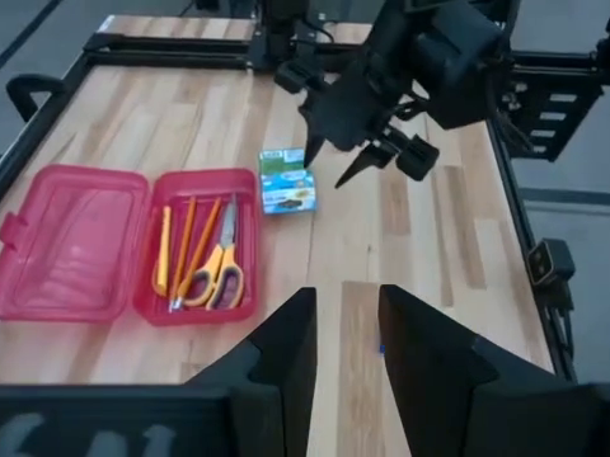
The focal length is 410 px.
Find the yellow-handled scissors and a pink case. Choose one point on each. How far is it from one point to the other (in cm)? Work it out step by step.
Yellow-handled scissors: at (220, 271), depth ≈ 50.4 cm
Pink case: at (73, 271), depth ≈ 47.8 cm
Difference in the image plane ≈ 16.8 cm
Depth difference = 50.4 − 47.8 = 2.6 cm
Distance = √(difference in the image plane² + depth difference²) = √(16.8² + 2.6²) = 17.0 cm
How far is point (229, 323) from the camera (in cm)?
47.3
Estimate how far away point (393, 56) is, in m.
0.349
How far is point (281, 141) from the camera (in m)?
0.660
